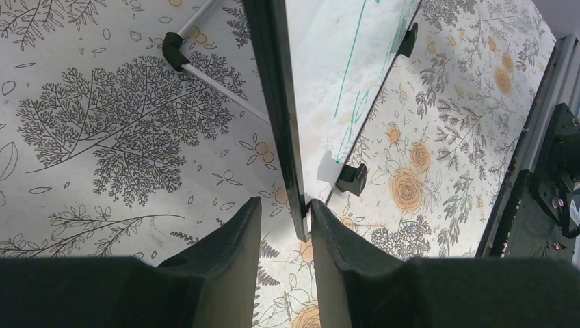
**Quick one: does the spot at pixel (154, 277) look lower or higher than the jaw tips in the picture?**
Lower

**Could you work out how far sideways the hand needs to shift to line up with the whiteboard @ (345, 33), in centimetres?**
Right: 1.8 centimetres

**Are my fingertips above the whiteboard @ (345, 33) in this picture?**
No

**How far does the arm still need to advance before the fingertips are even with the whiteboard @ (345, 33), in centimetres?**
0.5 centimetres

